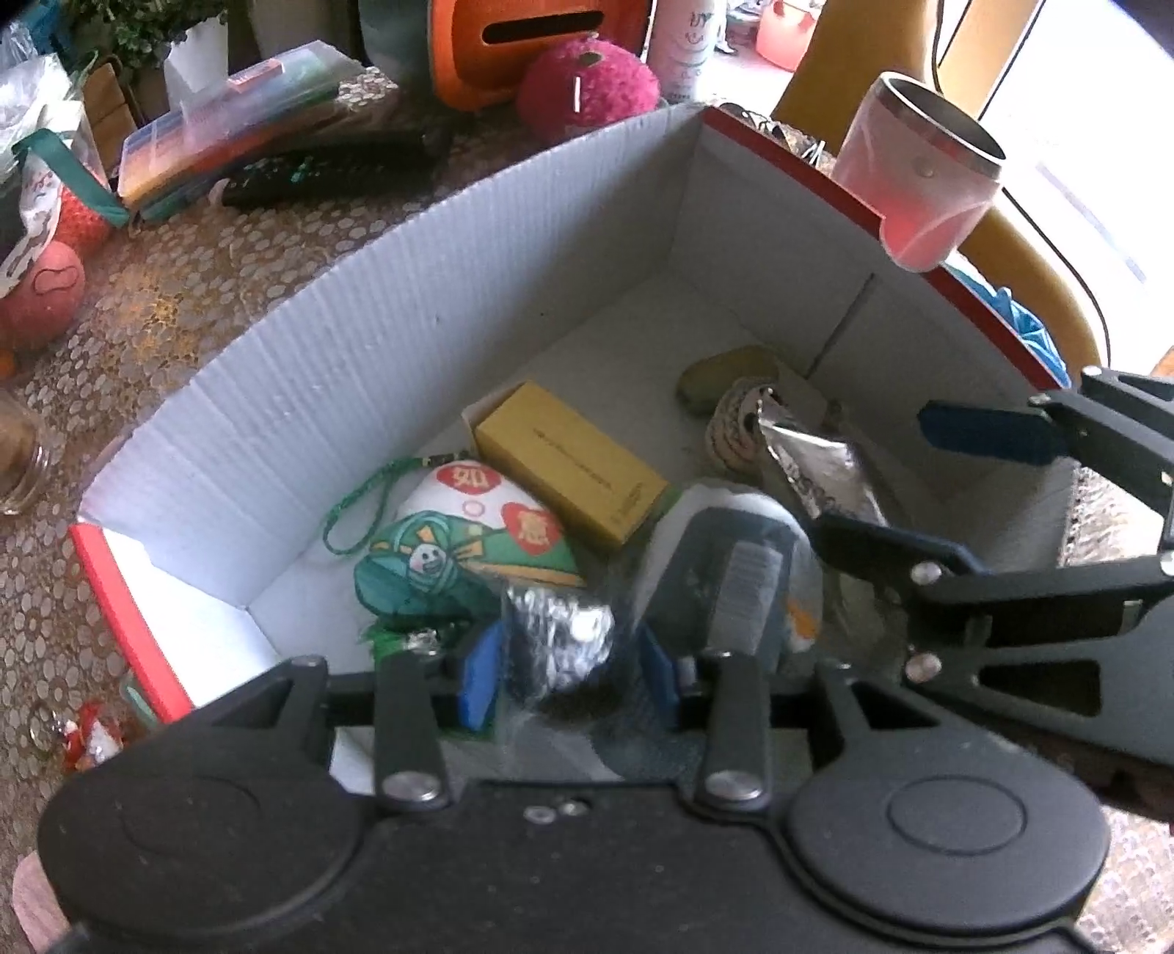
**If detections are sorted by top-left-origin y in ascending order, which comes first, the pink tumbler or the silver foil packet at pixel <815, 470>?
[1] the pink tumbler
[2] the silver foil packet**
[1] the pink tumbler

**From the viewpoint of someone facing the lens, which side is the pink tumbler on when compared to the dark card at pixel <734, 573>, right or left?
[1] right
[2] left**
[2] left

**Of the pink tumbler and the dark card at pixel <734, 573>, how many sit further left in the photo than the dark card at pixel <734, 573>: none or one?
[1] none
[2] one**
[1] none

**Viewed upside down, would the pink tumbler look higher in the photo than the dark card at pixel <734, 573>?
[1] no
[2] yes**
[1] no

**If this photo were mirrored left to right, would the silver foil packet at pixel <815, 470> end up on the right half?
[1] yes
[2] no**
[2] no

